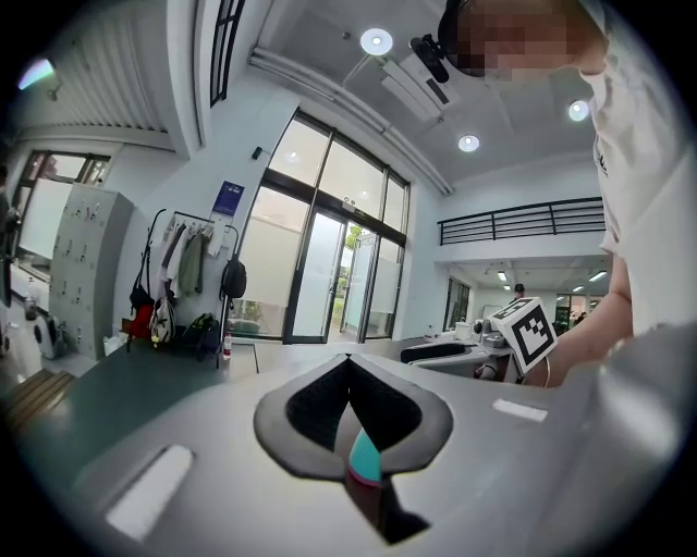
1. What's the camera's distance to the surface at x=381, y=324?
3.75 meters
2. What's the distance to the surface at x=309, y=259 from the camera position?
2.73 meters
3. Estimate how far from the lens the surface at x=214, y=212 is.
1.64 meters
4. How far is the surface at x=230, y=143 away from the surface at x=381, y=324?
4.42 meters
5. What's the depth to the surface at x=230, y=143?
1.64 meters
6. Where along the depth axis is the surface at x=425, y=261, counting from the camera?
4.20 meters
7. What distance separates the surface at x=496, y=220 from the camera?
3.28 meters
8. Work out how far the surface at x=428, y=178 is from the camera's viewpoint.
4.17 meters
